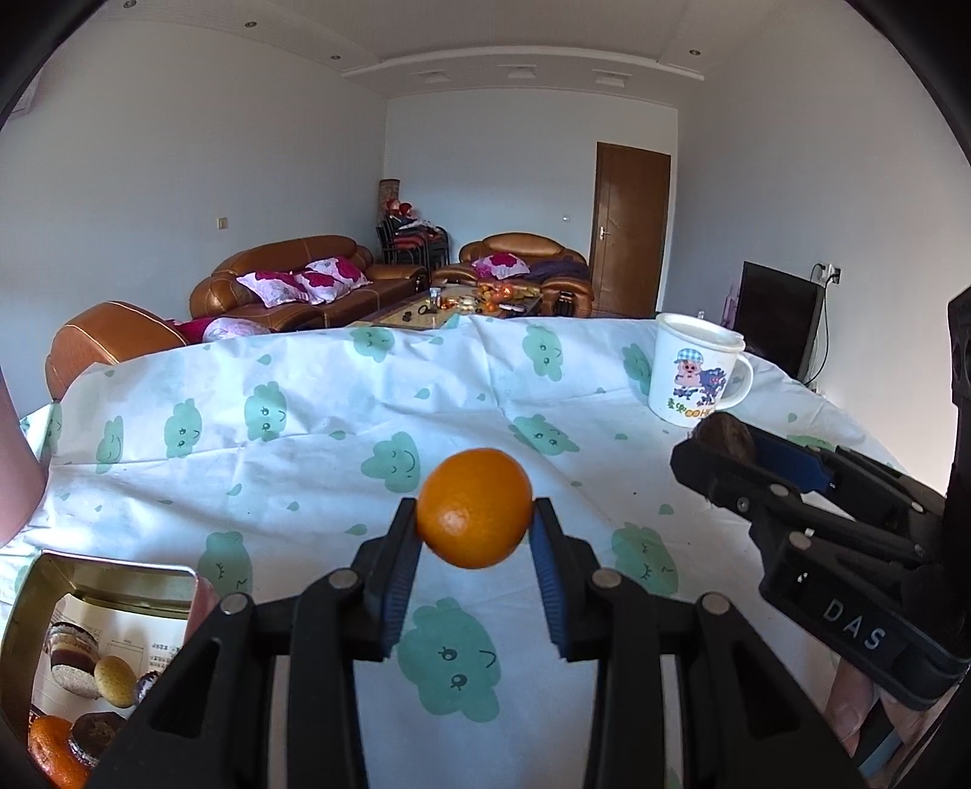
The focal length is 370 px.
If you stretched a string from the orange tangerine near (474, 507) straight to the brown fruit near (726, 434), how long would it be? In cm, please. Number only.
10.4
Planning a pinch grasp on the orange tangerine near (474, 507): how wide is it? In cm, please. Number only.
3.8
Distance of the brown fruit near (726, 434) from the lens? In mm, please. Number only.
124
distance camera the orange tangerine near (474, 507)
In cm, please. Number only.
10.2
